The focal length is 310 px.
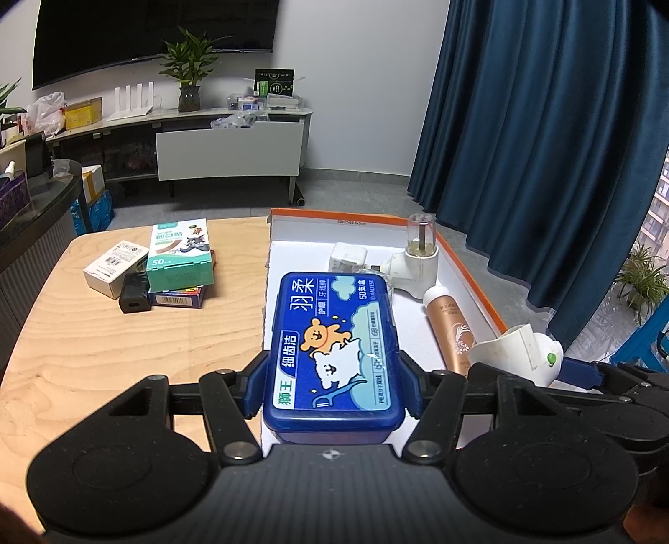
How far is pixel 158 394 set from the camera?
7.9 cm

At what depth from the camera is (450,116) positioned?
133.1 centimetres

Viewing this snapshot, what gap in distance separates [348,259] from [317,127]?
152.0 cm

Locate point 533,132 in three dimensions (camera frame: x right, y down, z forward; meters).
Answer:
(0.790, -0.613, 0.937)

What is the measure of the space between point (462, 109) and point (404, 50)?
0.498 m

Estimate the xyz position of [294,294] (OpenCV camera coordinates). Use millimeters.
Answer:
(-20, 4, 158)

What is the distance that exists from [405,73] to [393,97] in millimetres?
167

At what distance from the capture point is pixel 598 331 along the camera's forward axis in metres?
1.009

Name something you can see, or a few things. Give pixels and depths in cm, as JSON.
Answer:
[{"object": "blue box", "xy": [334, 356], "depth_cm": 13.4}]

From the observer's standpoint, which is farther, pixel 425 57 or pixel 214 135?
pixel 425 57

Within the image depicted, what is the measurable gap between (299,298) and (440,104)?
169.7cm

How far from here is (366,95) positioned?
59.62 inches

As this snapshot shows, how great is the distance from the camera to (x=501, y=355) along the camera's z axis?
0.544 feet

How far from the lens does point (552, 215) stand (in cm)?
98.3

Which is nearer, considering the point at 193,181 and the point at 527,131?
the point at 527,131

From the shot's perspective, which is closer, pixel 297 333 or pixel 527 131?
pixel 297 333

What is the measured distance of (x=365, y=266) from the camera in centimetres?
36.9

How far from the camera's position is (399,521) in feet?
0.131
